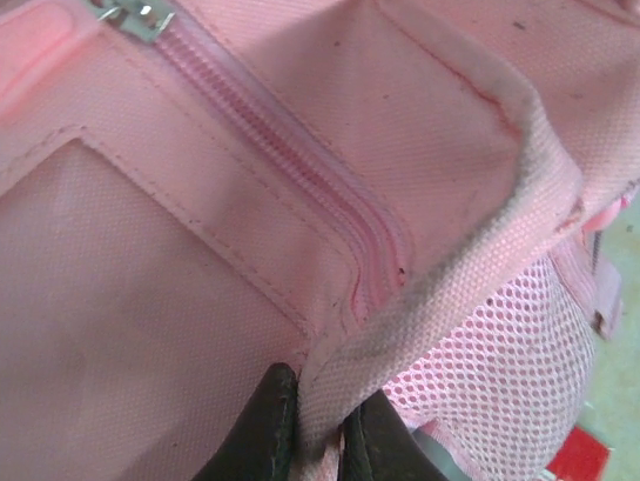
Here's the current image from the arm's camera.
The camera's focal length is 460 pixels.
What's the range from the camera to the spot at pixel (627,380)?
27.9 centimetres.
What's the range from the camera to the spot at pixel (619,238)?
28.3 centimetres.
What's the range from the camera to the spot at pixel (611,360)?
27.2 centimetres.
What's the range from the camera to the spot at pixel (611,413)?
27.0 centimetres.
